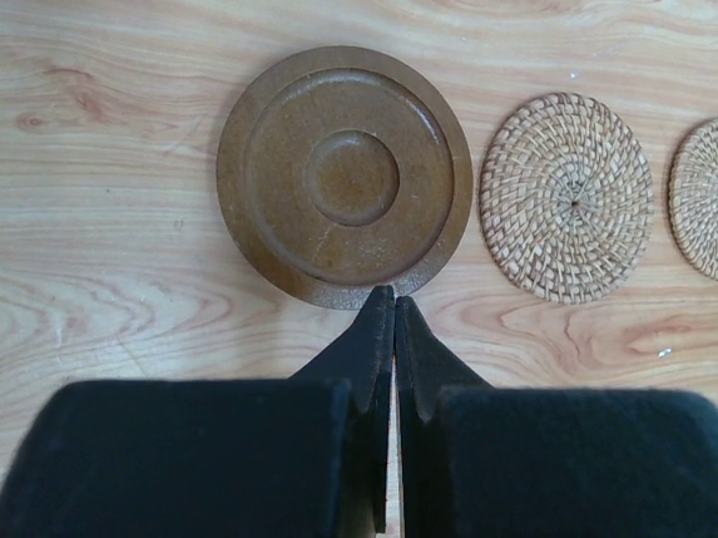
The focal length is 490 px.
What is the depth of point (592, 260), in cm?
25.2
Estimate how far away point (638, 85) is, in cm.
26.9
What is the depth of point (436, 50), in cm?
22.8
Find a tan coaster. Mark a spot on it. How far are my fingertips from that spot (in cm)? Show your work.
Where the fingertips would meet: at (393, 302), depth ≈ 14.9 cm
Tan coaster: at (565, 181), depth ≈ 24.6 cm
Ahead = object depth - fingertip depth = 24.6 - 14.9 = 9.7 cm
Right of the fingertips ≈ 8.6 cm
Down from the fingertips ≈ -4.9 cm
Distance = sqrt(ahead^2 + right^2 + down^2) = sqrt(9.7^2 + 8.6^2 + (-4.9)^2) = 13.9 cm
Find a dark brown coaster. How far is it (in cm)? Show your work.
Pixel: (345, 164)
Opposite edges: (222, 208), (464, 143)
Apparent span = sqrt((464 - 222)^2 + (208 - 143)^2) = 251 px
True span ≈ 10.8 cm
Distance = focal length * true span / apparent span = 490 * 10.8 / 251 = 21.1 cm
